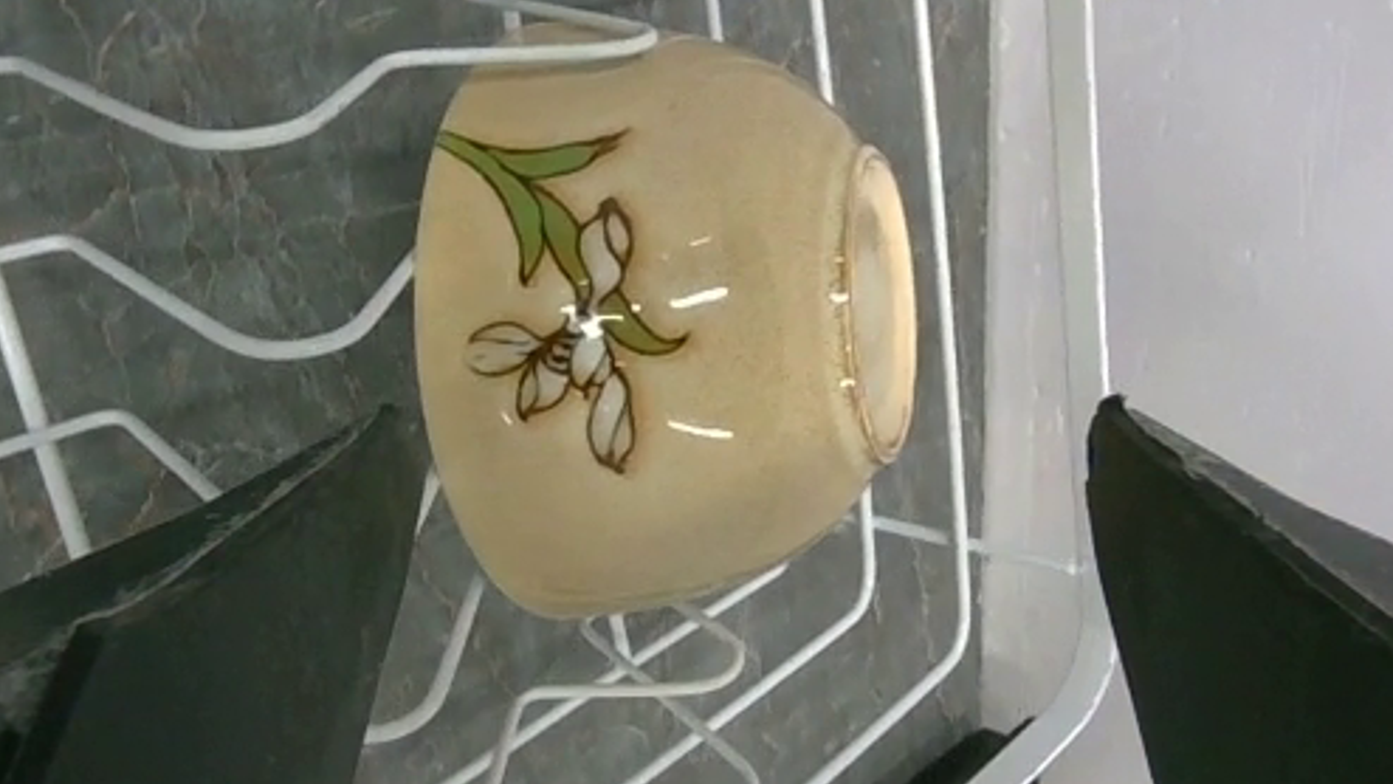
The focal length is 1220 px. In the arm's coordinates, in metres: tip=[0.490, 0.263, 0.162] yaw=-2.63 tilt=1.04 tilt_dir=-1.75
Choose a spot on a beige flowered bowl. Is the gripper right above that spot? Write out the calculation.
Beige flowered bowl: pixel (672, 320)
Spot straight below the gripper: (541, 380)
Error right in the picture ≈ 0.015 m
Error up in the picture ≈ 0.008 m
Picture right, in the arm's axes = (cos(yaw), sin(yaw)) = (cos(-2.63), sin(-2.63)) = (-0.872, -0.490)
Picture up, in the arm's axes = (-sin(yaw), cos(yaw)) = (0.490, -0.872)
Move = error right × picture right + error up × picture up = 0.015 × (-0.872, -0.490) + 0.008 × (0.490, -0.872) = (-0.009, -0.014) m
Goal = tip + move = (0.490, 0.263) + (-0.009, -0.014) = (0.481, 0.249) m
Distance to move = √((-0.009)² + (-0.014)²) = 0.017 m
Lined up (within 0.02 m)? 0.017 < 0.02, so yes
